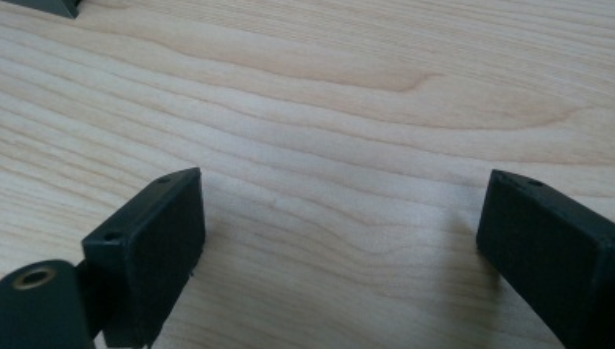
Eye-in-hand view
<question>Could you estimate how far the spot at pixel column 551, row 22 is from the camera? Measure in m. Roughly is fine. Just the number.</question>
<answer>0.15</answer>
<question>Please verify whether the lens is less than 0.3 m from the spot at pixel column 14, row 139.</question>
<answer>yes</answer>
<question>Which lies at a shorter distance from the camera: the spot at pixel column 581, row 179 or the spot at pixel column 218, row 68?</question>
<answer>spot at pixel column 581, row 179</answer>
<question>Tell me how far into the scene the spot at pixel column 259, row 108 sits, measured from the camera. Measure in m. Roughly is fine. Just the number.</question>
<answer>0.13</answer>
<question>Report the depth value at the spot at pixel column 227, row 136. Measure in m. Roughly is fine. Just the number.</question>
<answer>0.12</answer>
<question>what's the real distance the spot at pixel column 581, row 179 to the spot at pixel column 227, row 136
Measure in m. Roughly is fine. Just the number.</question>
<answer>0.12</answer>
<question>From the camera, how far is the spot at pixel column 331, row 2? Measure in m. Roughly is fine. Just the number.</question>
<answer>0.15</answer>
